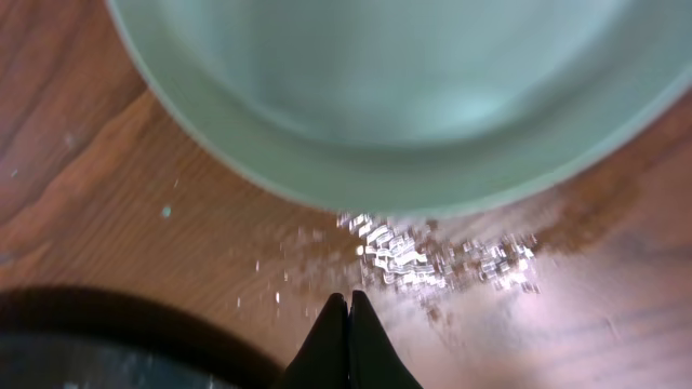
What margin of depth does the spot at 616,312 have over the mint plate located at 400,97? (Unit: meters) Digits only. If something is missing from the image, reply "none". 0.030
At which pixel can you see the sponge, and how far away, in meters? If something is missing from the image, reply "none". none
